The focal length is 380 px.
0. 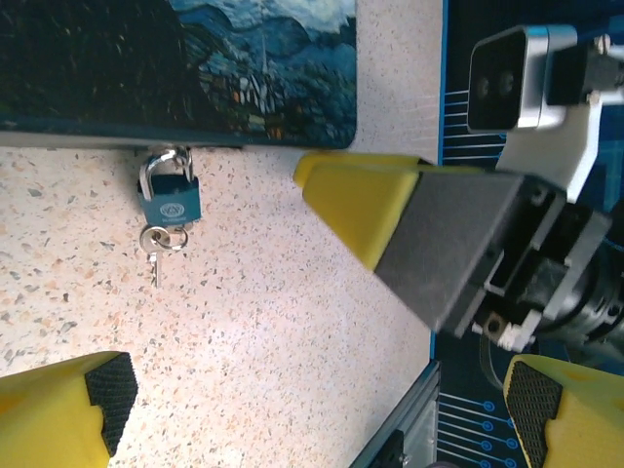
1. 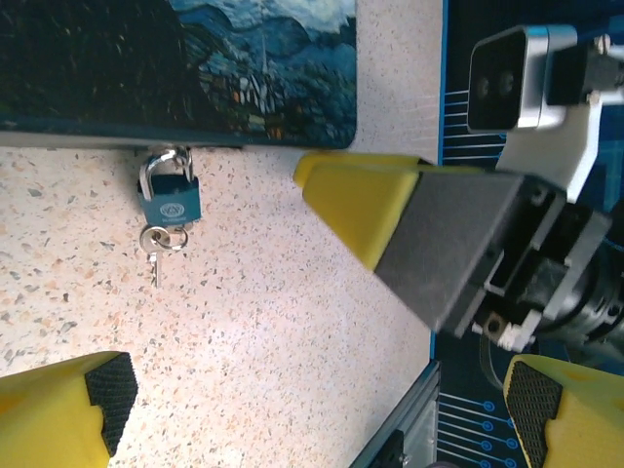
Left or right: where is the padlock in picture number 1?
Left

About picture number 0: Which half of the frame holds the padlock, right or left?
Left

